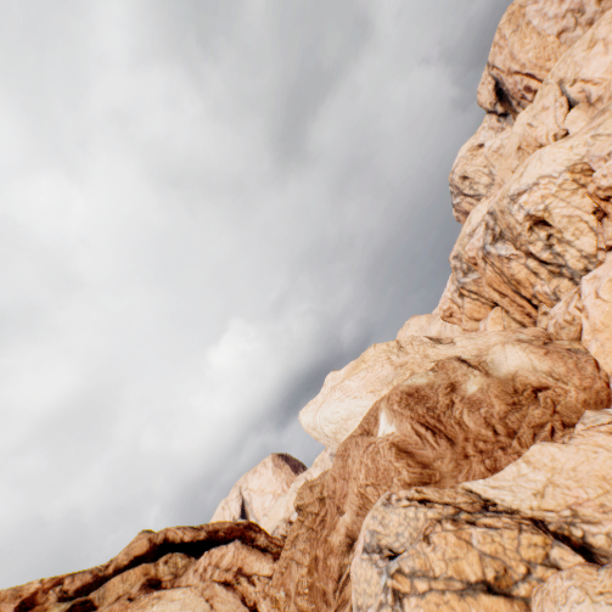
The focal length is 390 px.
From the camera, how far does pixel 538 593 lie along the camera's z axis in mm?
14768

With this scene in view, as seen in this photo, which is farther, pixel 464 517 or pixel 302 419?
pixel 302 419

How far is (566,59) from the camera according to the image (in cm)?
4754

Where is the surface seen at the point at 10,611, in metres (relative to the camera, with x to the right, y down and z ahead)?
(-17.96, 18.49, 25.75)

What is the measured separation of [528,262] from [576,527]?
30468 millimetres

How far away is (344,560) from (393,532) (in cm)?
508

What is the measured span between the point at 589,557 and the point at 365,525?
9.64 meters

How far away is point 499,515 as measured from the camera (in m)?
18.2

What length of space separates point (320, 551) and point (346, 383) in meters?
16.4

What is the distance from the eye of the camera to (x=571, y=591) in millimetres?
12791

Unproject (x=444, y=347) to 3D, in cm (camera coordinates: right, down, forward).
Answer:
(1270, 362, 3525)

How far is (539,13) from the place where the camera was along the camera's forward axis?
70503 mm

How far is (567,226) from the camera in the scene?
3679 centimetres

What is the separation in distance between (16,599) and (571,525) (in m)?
32.4

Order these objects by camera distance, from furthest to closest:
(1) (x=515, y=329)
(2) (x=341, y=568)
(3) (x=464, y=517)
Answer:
(1) (x=515, y=329) → (2) (x=341, y=568) → (3) (x=464, y=517)

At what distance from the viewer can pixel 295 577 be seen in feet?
78.5

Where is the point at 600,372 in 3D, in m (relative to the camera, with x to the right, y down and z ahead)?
(19.95, 4.43, 25.89)

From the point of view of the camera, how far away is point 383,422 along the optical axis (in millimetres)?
23866

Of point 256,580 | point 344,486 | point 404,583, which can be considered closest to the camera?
point 404,583

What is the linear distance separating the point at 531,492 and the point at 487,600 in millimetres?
6332

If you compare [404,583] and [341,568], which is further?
[341,568]

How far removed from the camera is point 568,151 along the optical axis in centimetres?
3622
